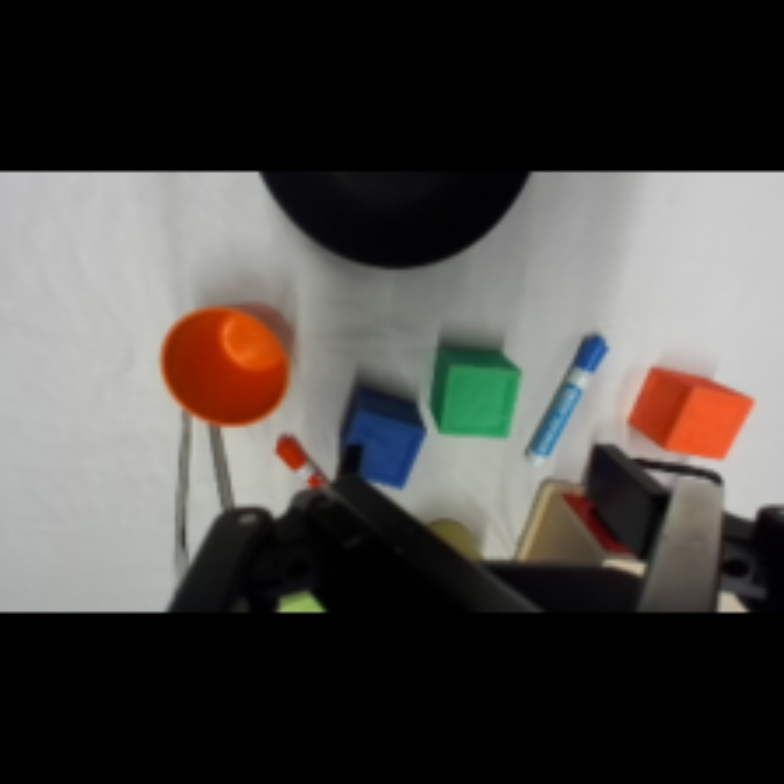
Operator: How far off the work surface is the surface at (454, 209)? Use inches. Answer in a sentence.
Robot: It's 1.0 inches up.
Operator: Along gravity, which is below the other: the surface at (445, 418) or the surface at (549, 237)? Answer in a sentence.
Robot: The surface at (549, 237) is lower.
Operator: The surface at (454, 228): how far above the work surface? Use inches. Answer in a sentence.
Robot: It's 1.6 inches up.
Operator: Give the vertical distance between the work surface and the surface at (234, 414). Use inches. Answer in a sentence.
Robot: Its height is 2.7 inches.
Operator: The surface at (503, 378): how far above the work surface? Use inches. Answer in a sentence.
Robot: Its height is 1.9 inches.
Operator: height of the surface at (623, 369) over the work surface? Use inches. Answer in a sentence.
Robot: Its height is 0.0 inches.
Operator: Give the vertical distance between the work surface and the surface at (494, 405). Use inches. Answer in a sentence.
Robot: It's 1.9 inches up.
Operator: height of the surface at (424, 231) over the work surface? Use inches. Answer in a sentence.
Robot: It's 1.0 inches up.
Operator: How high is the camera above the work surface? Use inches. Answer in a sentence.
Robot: The camera is at 13.5 inches.
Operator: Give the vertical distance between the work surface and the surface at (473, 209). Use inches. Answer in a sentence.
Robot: It's 1.5 inches up.
